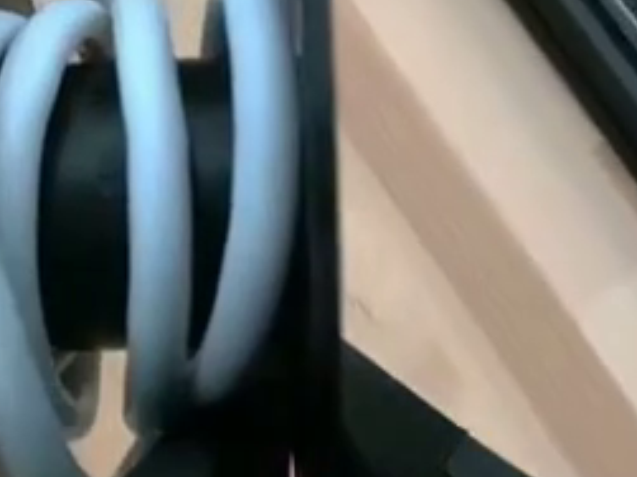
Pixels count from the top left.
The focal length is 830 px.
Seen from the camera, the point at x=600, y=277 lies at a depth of eleven inches.
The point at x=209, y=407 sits three inches from the camera.
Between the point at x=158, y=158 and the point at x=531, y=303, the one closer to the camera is the point at x=158, y=158.
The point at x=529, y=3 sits eleven inches from the camera.
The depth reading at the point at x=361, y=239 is ten inches.
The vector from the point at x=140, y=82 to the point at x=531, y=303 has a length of eight inches.
